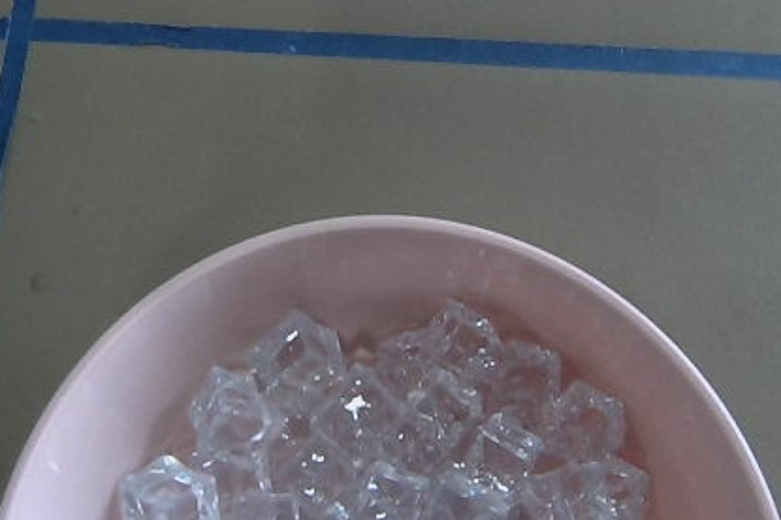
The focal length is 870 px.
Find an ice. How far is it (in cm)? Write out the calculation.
Position in the image: (168, 500)
Endpoints: (121, 510), (219, 510)
Size in the image = 219 - 121 = 98 px
True size: about 3.1 cm
Depth = focal length * true size / size in the image = 870 * 3.1 / 98 = 27.5 cm
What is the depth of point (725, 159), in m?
0.324
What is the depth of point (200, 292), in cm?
24.2
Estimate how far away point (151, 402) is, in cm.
27.2
